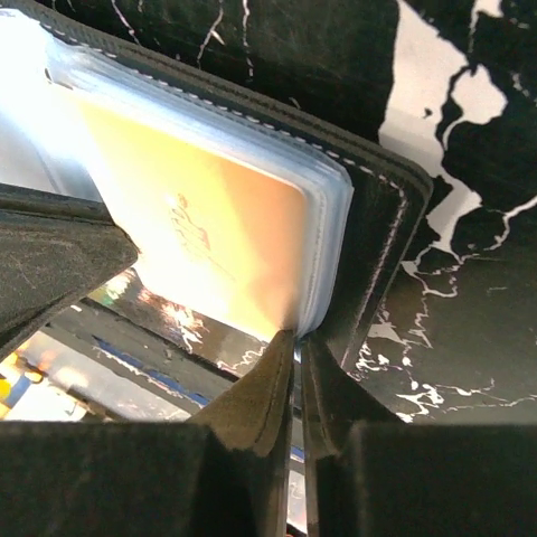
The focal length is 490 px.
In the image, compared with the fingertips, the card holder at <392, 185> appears higher.
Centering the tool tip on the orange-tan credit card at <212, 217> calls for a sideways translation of 1.8 centimeters left.
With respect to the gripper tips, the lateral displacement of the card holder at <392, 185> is 1.7 centimeters right.
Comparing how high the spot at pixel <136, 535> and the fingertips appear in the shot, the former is lower.
